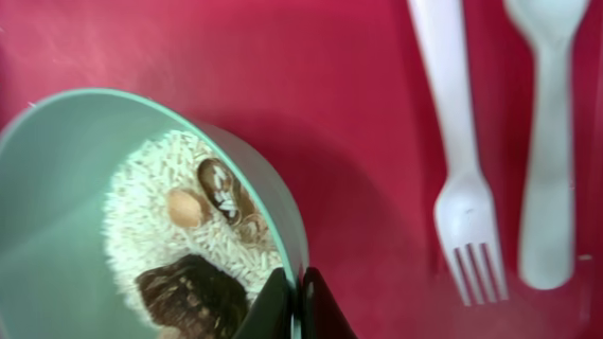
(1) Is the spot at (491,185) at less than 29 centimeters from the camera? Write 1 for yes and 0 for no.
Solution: 1
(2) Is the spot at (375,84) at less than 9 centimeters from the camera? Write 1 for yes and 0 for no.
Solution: 0
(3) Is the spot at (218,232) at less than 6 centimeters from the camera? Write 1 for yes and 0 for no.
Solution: 0
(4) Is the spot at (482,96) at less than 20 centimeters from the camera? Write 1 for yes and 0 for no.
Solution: 1
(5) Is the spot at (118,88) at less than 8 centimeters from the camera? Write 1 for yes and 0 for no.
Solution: 0
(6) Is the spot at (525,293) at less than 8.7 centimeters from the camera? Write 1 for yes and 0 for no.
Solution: 0
